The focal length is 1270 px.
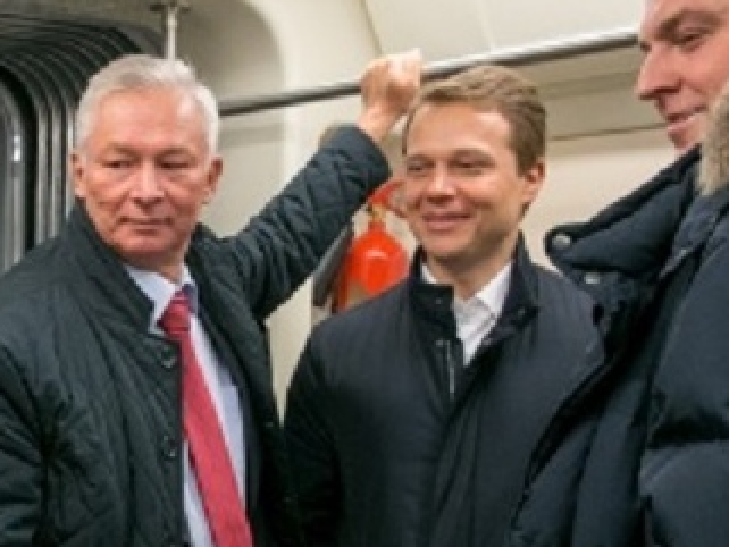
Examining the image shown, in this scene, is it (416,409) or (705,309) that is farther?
(416,409)

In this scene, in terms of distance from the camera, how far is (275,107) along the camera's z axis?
3.20 meters

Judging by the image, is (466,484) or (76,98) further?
(76,98)

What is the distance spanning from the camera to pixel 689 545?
1.05 metres

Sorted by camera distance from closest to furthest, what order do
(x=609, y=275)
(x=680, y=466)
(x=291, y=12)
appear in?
(x=680, y=466) < (x=609, y=275) < (x=291, y=12)

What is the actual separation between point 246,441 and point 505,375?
0.45 metres

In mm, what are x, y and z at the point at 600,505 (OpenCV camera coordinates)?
(236, 232, 1272)

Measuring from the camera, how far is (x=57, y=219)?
3.91 m

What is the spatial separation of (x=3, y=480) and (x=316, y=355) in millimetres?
733

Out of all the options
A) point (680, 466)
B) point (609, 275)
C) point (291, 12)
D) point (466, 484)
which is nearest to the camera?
point (680, 466)

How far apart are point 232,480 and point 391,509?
282 millimetres

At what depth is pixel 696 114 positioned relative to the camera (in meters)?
1.40

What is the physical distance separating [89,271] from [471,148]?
28.0 inches

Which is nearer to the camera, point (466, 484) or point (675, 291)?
point (675, 291)

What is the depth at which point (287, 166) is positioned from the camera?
345 cm

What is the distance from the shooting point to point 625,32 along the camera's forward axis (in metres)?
2.36

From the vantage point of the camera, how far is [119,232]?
6.59 feet

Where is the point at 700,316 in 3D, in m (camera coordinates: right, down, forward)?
(0.29, 0.04, 1.09)

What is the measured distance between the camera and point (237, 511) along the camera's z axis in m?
2.02

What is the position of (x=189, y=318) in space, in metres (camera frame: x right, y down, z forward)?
(-0.28, 0.07, 2.07)

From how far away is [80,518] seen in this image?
182cm

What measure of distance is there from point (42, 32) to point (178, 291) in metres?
1.86

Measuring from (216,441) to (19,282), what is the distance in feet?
1.29
